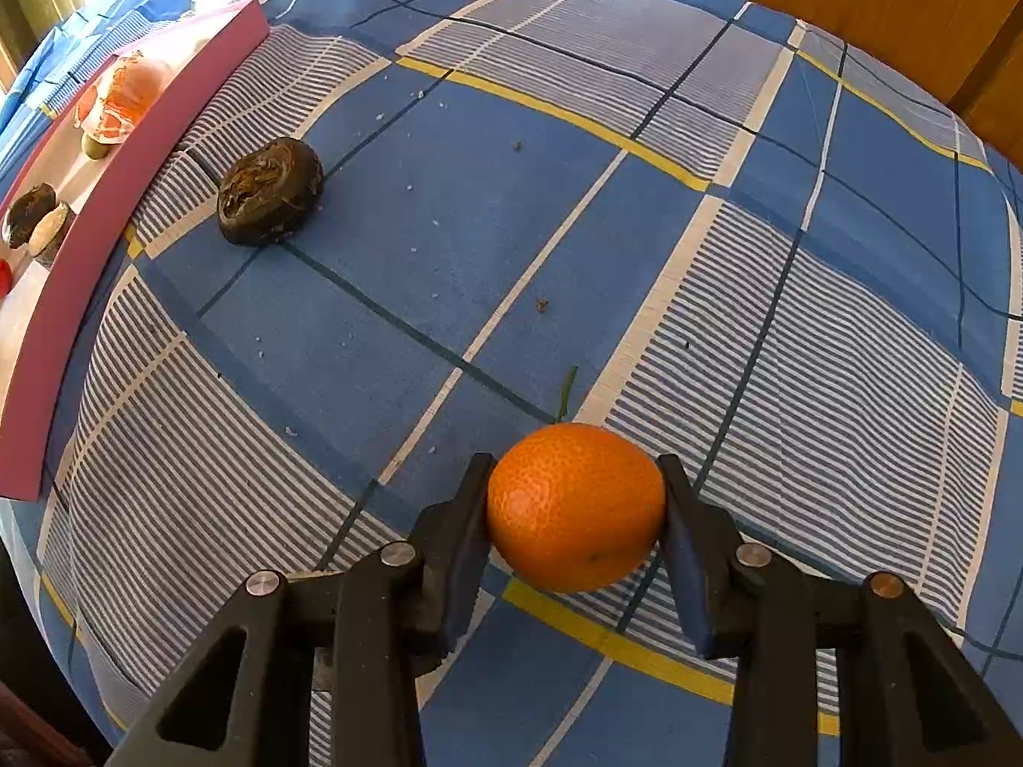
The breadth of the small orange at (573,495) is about 1.6 inches.
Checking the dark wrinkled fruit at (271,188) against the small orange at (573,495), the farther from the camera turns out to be the dark wrinkled fruit.
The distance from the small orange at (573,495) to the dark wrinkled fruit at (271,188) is 5.5 inches.
